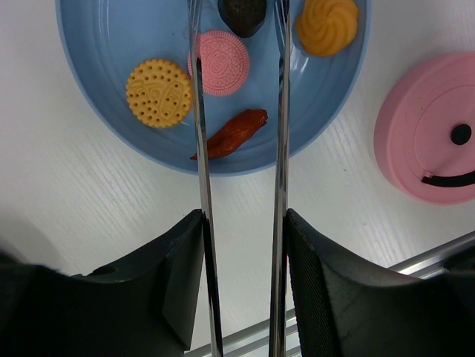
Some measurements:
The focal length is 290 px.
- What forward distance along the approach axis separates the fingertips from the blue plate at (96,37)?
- 0.118m
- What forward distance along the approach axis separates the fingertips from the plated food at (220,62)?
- 0.113m
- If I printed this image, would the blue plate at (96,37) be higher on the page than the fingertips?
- Yes
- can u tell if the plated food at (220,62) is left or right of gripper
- Left
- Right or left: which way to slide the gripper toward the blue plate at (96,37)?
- Left
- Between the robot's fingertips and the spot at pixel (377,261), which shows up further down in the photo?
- The spot at pixel (377,261)
